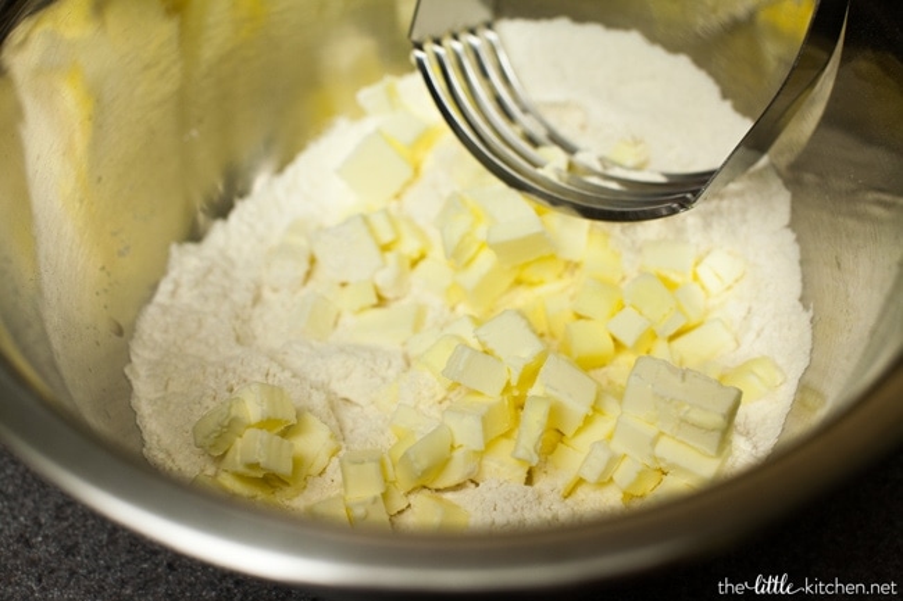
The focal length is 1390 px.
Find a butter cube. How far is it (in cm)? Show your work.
Location: (682, 403)
Endpoints: (630, 378), (731, 428)
Size in pixels = √((731 − 630)² + (428 − 378)²) = 113 px
True size ≈ 2.6 cm
Distance from the camera = focal length × true size / size in pixels = 1390 × 2.6 / 113 = 32.0 cm
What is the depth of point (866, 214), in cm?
33.9
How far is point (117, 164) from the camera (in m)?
0.367
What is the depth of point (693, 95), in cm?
39.8
